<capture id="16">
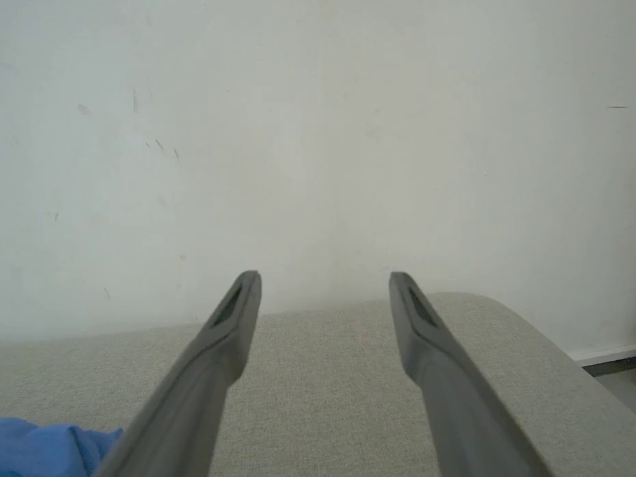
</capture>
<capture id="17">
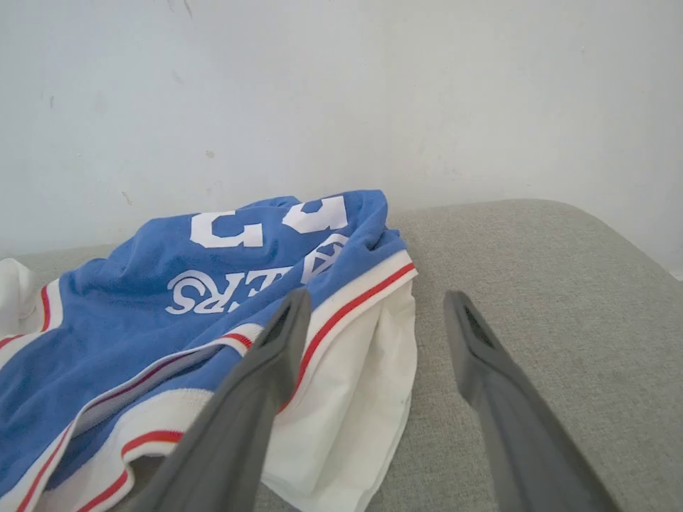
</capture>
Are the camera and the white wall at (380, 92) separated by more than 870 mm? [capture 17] no
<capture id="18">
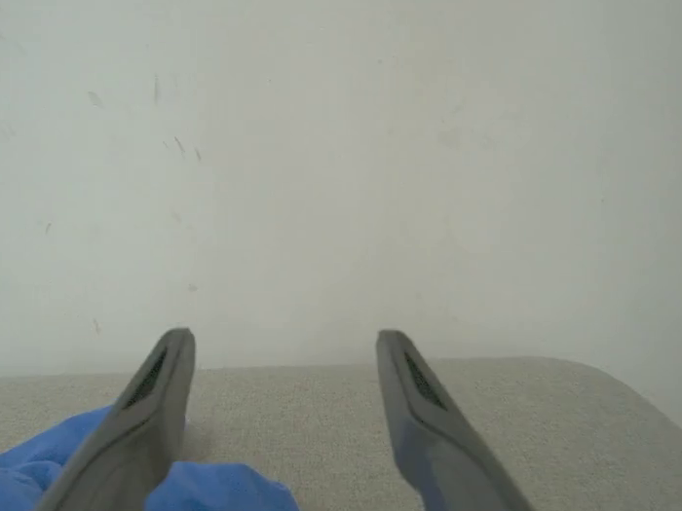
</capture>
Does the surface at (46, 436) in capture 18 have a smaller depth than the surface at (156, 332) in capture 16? yes
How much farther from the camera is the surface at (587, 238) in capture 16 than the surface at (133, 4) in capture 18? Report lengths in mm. 112
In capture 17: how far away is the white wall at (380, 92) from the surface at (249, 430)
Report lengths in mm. 407
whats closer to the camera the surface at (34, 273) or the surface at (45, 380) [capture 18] surface at (45, 380)
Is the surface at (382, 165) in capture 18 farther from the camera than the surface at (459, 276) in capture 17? yes
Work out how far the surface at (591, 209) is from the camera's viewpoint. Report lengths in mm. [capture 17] 506
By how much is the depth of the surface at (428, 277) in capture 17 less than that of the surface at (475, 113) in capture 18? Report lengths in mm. 222
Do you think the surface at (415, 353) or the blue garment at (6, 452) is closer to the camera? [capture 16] surface at (415, 353)
